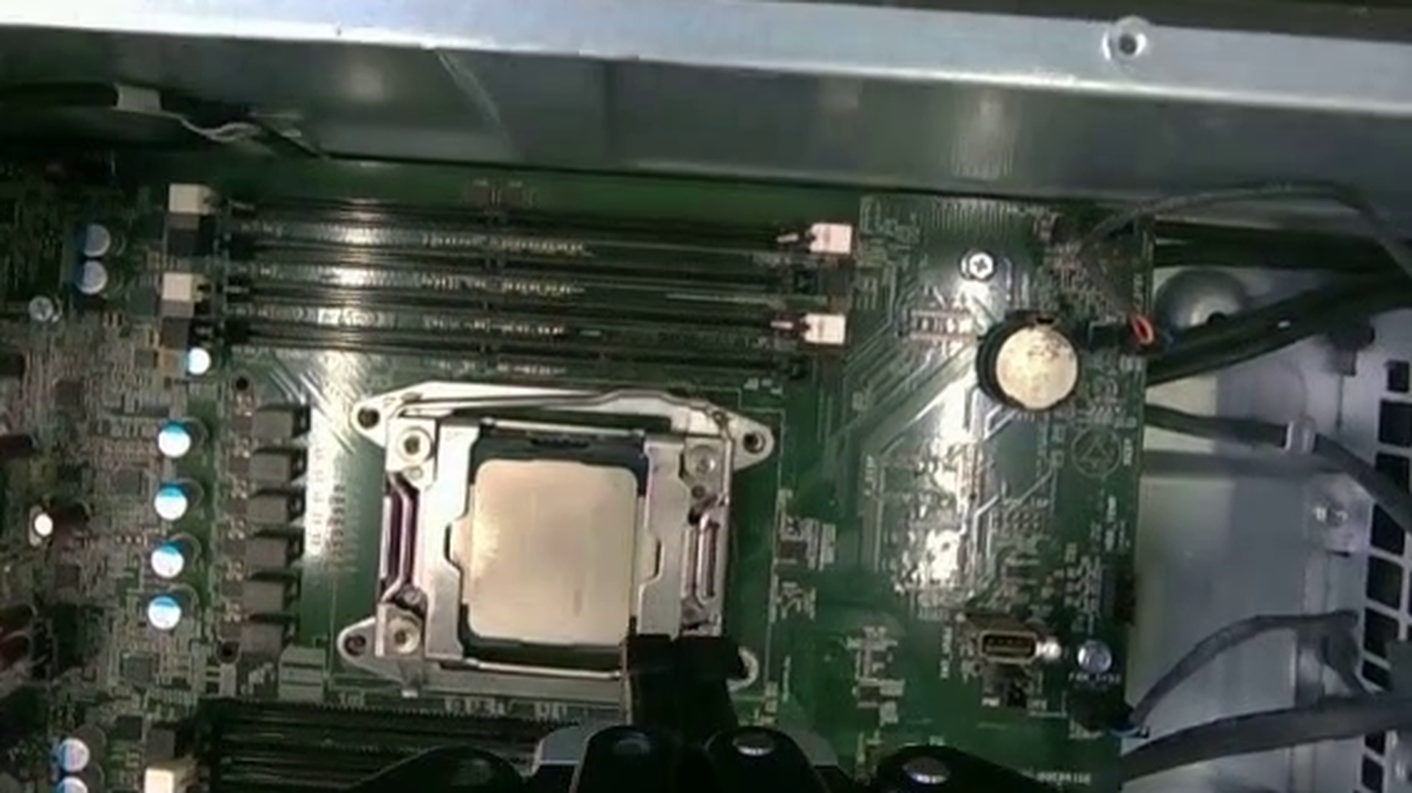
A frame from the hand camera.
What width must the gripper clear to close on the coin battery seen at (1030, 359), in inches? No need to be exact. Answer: 1 in
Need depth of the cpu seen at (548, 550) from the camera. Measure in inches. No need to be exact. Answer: 9 in
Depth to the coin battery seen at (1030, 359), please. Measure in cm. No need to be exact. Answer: 24 cm
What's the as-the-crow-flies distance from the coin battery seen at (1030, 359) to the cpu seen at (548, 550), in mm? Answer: 126 mm
